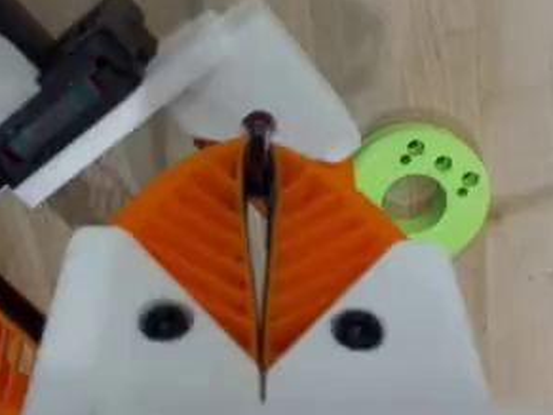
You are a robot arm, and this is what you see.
How far is the spot at (198, 381) located from the screw at (261, 128)? No need to be exact.
=> 91 millimeters
270 millimeters — is the spot at (198, 381) closer than that to the camera? Reply YES or NO.
=> YES
Let me know the depth of the screw at (261, 128). No need to be exact.
=> 201 millimeters
